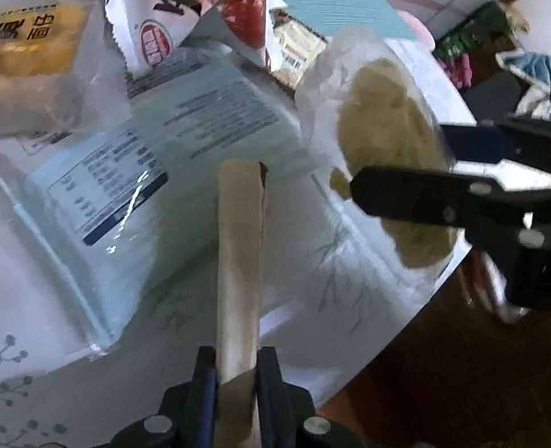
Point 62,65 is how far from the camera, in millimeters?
Around 107 mm.

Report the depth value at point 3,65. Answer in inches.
Looks like 3.7 in.

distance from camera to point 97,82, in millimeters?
Approximately 118 mm.

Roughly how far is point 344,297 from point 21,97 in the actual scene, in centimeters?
That's roughly 18.6 cm.

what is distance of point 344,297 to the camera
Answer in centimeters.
About 19.5 cm from the camera.

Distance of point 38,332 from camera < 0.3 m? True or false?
True.

